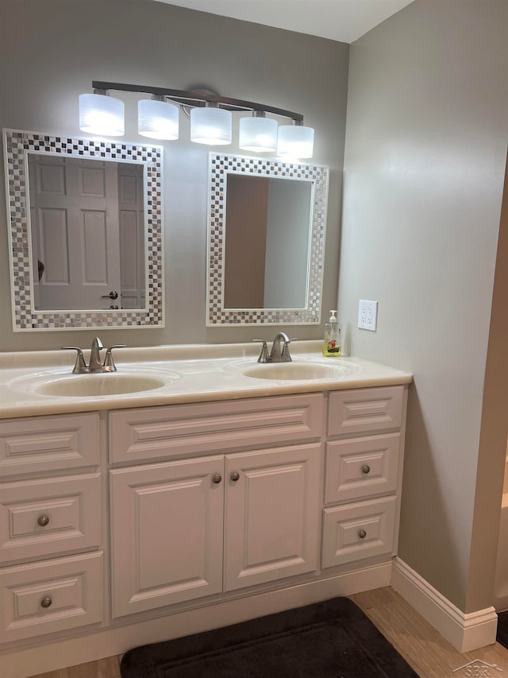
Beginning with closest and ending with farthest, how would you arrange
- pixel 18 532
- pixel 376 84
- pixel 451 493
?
pixel 18 532
pixel 451 493
pixel 376 84

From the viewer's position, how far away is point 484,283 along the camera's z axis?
157 centimetres

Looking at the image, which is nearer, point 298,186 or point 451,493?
point 451,493

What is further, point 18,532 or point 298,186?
point 298,186

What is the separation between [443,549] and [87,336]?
1548mm

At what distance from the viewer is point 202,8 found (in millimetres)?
1938

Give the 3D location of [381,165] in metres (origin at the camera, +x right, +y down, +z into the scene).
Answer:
(0.52, -0.71, 2.05)

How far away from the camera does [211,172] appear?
2.06 metres

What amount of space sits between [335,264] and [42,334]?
1.32 metres

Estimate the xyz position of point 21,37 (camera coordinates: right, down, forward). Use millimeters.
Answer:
(-813, -1050, 1739)

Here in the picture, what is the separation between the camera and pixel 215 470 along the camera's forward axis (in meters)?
1.64

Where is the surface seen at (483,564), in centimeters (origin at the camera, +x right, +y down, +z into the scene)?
(78, 77, 170)

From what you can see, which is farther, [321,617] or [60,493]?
[321,617]

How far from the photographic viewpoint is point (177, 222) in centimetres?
204

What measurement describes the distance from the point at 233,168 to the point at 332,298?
0.75 m

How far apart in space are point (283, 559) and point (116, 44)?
1998mm

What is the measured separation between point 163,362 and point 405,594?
1326 mm

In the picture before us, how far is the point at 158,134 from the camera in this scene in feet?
6.10

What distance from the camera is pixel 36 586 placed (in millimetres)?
1479

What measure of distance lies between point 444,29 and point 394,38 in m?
0.29

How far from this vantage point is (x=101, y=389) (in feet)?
5.97

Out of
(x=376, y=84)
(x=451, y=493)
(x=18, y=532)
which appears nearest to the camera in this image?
(x=18, y=532)

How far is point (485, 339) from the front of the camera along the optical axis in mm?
1579
